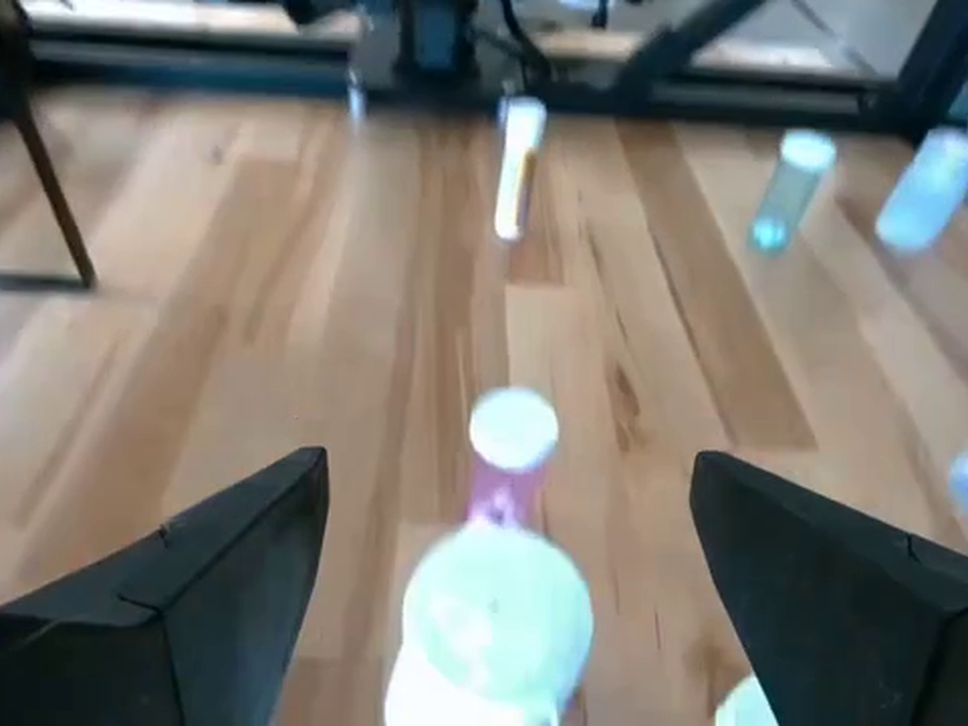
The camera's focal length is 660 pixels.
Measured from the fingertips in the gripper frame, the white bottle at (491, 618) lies 0.5 cm left, 3.3 cm down and 0.6 cm forward.
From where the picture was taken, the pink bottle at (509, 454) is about 19.3 cm away.
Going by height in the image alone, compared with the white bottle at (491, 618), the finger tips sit higher.
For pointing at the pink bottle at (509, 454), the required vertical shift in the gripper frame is down.
